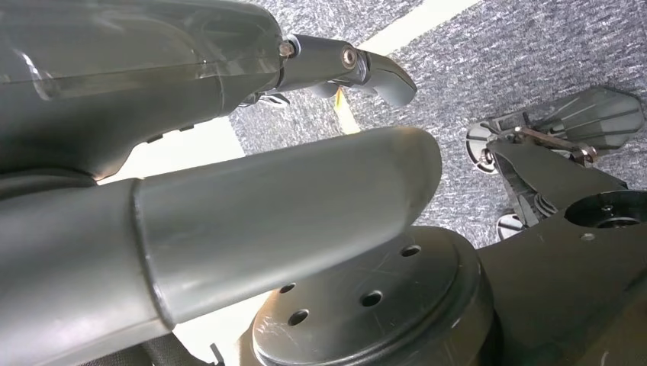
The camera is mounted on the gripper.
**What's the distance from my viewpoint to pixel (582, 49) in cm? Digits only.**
39.5

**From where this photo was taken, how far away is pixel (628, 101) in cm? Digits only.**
38.7

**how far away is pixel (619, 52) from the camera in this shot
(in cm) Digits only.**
37.6

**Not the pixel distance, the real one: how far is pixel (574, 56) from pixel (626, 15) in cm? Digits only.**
5.6

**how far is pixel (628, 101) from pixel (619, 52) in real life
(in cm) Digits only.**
5.9

